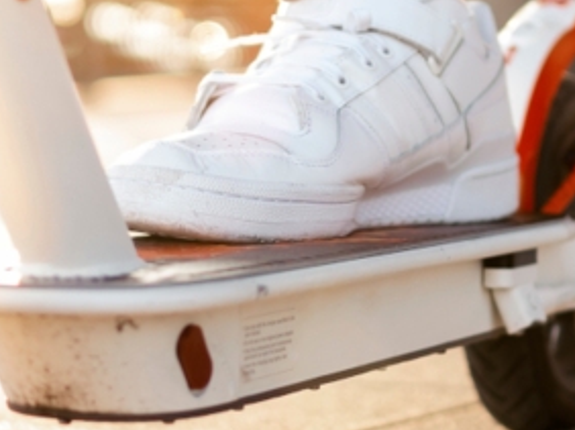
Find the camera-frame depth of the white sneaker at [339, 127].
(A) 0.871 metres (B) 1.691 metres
B
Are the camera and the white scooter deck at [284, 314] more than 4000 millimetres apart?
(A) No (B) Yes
A
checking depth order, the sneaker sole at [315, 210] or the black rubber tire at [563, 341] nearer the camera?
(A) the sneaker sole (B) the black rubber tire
A
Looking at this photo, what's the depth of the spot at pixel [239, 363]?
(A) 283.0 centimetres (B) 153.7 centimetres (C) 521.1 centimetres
B
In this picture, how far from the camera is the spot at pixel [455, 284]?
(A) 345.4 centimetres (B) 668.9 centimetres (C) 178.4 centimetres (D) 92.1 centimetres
C
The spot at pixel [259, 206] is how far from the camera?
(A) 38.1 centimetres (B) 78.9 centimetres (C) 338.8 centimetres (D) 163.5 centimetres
D
